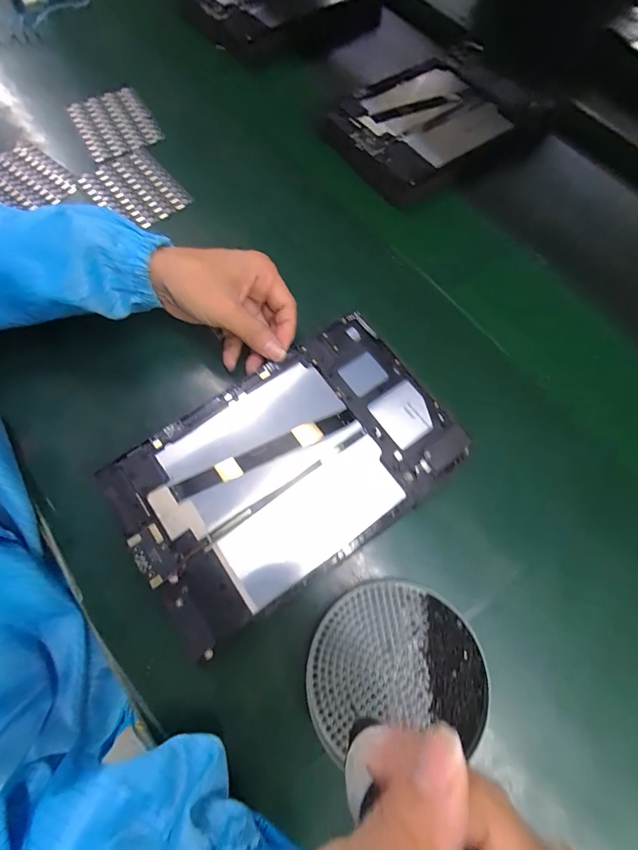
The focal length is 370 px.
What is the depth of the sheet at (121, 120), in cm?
42.0
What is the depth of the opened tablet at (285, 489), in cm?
27.3
